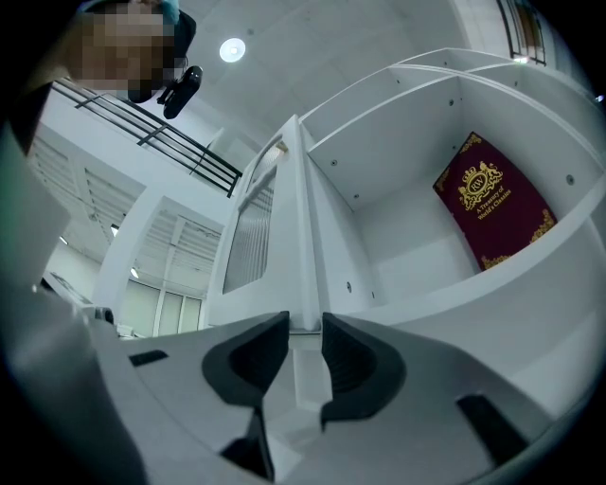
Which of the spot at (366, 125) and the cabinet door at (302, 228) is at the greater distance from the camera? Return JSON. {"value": "spot at (366, 125)"}
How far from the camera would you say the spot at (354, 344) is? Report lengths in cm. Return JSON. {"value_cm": 6.3}
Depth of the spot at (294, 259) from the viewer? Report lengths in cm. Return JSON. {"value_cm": 14.0}
